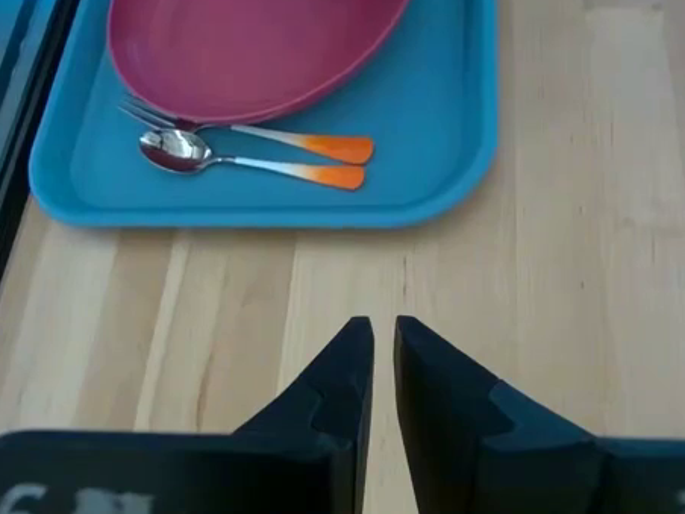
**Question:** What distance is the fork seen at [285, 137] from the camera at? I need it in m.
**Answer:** Close to 0.355 meters.

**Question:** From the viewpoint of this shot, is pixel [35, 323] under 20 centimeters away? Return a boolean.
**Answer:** False

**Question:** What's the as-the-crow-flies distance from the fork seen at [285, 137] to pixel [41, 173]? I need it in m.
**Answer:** Close to 0.193 meters.

